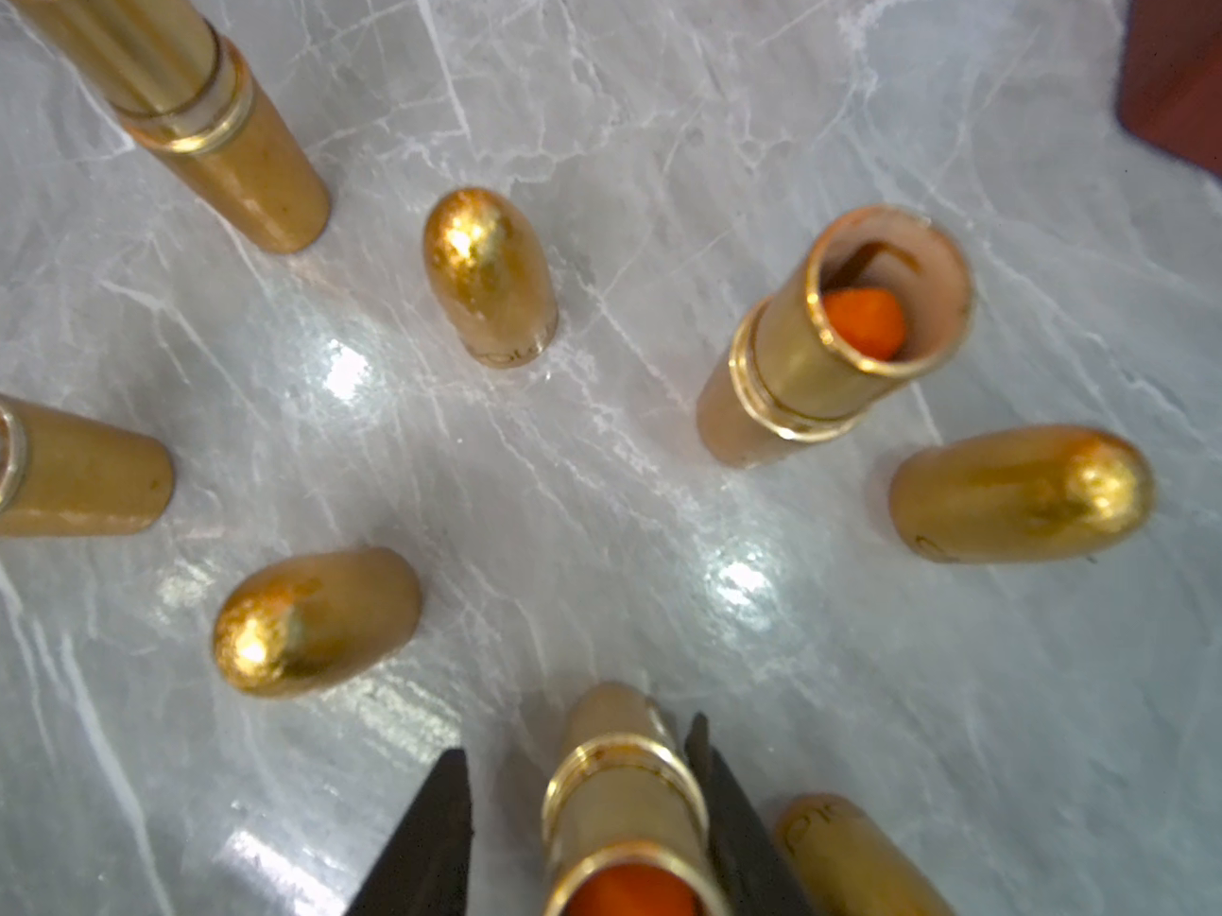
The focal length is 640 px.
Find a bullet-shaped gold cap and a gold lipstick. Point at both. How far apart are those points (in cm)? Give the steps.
Bullet-shaped gold cap: at (319, 614), depth: about 8.3 cm
Gold lipstick: at (105, 4), depth: about 7.4 cm
Gap across the image: about 7.2 cm
Depth gap = 8.3 - 7.4 = 0.9 cm
Distance = sqrt(gap across the image^2 + depth gap^2) = sqrt(7.2^2 + 0.9^2) = 7.3 cm
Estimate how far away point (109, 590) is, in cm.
11.6
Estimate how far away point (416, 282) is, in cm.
12.5
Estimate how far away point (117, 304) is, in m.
0.13
